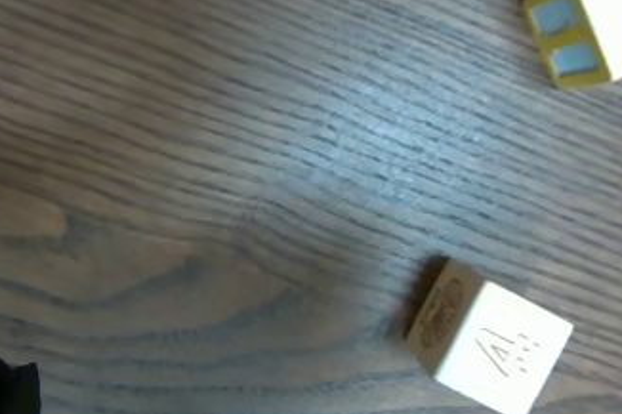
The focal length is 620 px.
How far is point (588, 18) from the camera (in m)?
0.163
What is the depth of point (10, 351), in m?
0.176
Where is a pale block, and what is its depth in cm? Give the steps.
Pixel: (485, 338)
Edges: (421, 307), (549, 376)
Apparent size = sqrt((549 - 421)^2 + (376 - 307)^2) = 145 px
Real size ≈ 3.9 cm
Depth = focal length * real size / apparent size = 620 * 3.9 / 145 = 16.7 cm
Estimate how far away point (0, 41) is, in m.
0.170
